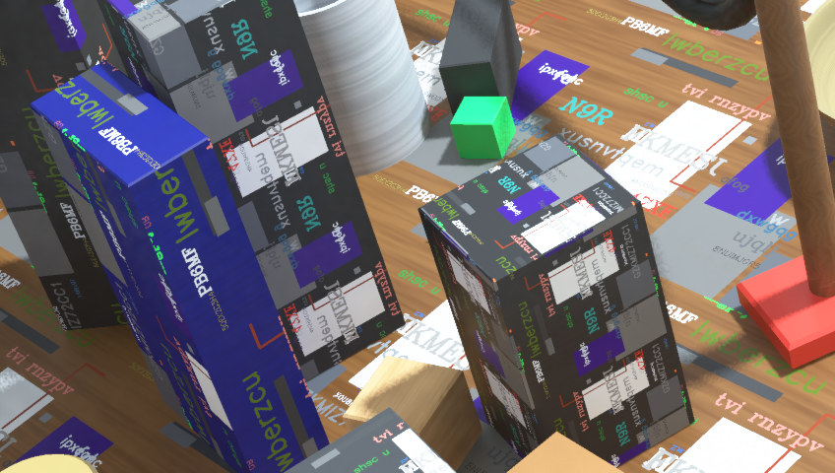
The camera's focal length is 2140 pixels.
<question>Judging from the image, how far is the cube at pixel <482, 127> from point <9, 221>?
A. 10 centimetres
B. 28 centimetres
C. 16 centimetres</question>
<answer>B</answer>
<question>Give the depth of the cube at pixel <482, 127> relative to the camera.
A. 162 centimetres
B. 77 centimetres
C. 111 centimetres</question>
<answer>C</answer>
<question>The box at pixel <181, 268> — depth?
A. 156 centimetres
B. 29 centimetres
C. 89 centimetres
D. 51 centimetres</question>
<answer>C</answer>
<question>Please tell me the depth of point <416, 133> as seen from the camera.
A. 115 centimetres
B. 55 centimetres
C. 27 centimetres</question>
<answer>A</answer>
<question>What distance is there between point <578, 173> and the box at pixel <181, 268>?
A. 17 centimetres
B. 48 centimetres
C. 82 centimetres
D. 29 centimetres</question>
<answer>A</answer>
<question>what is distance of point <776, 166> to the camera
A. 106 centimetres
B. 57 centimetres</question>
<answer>A</answer>
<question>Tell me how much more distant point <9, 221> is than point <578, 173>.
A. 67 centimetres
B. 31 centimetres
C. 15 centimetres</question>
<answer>B</answer>
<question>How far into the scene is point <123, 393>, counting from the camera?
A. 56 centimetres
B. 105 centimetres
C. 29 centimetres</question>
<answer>B</answer>
